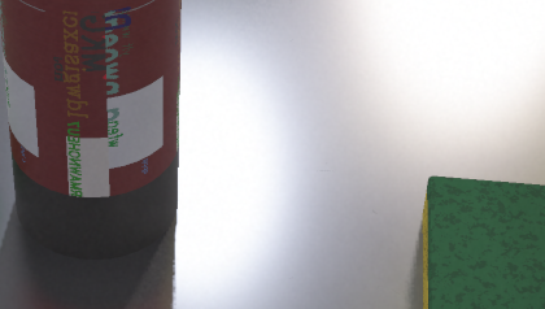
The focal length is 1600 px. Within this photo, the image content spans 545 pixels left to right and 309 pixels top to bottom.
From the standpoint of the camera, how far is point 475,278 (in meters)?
0.687

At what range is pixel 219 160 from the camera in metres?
0.768

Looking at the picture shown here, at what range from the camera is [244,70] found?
0.817 meters

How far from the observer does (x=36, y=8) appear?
24.53 inches

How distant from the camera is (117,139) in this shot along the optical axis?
0.669m

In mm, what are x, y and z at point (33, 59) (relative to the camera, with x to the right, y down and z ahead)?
(-97, -39, 644)

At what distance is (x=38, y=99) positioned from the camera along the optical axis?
0.658 m

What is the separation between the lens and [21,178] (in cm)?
70.5

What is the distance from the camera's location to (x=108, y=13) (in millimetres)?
621

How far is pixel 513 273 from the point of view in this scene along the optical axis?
0.691 meters
